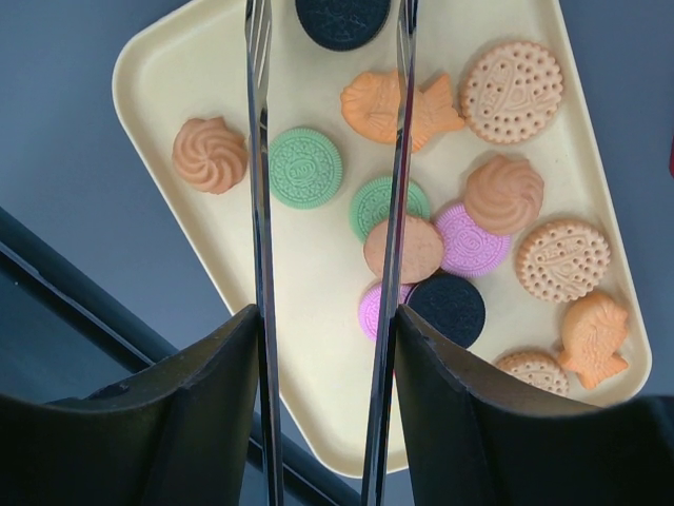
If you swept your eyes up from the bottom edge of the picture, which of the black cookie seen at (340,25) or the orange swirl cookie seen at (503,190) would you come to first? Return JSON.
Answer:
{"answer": "the orange swirl cookie"}
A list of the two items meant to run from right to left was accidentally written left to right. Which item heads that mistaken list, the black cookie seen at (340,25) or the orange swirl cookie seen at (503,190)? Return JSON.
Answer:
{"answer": "the black cookie"}
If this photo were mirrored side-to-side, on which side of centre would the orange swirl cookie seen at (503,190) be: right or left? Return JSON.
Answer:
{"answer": "left"}
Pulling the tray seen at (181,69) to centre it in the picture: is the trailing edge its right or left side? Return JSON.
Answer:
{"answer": "left"}
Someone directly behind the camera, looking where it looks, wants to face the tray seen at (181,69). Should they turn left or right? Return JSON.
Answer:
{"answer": "left"}
